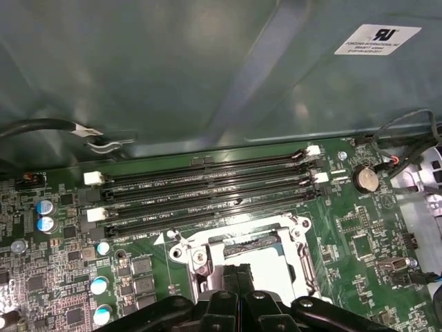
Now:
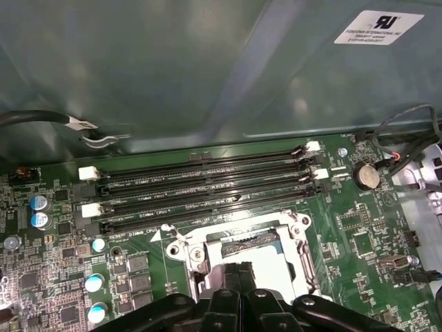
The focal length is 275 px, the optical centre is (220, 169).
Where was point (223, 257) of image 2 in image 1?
[225, 259]
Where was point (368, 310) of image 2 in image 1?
[367, 311]
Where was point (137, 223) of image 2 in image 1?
[140, 226]
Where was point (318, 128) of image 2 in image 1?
[318, 132]
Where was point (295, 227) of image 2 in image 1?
[296, 230]
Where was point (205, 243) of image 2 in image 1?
[208, 244]
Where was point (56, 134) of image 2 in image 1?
[62, 140]
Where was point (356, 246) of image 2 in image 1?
[355, 248]
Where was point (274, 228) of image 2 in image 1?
[275, 231]
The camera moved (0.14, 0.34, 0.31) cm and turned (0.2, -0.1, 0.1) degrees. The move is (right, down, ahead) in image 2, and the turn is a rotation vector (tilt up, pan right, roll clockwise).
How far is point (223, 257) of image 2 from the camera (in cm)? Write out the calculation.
In image 1: (225, 259)
Lens distortion: small
With the camera's turn undone = (225, 259) rotated by (-0.2, 0.1, -0.1) degrees = (226, 260)
Parallax in x = 226 - 223 = 3 px, too small to triangulate
Depth by eye: about 16.6 cm
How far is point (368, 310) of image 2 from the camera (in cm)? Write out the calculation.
In image 1: (367, 311)
Lens distortion: small
With the camera's turn undone = (367, 311) rotated by (-0.2, 0.1, -0.1) degrees = (368, 312)
Parallax in y = 312 - 310 = 2 px, too small to triangulate
Depth by eye: about 19.3 cm
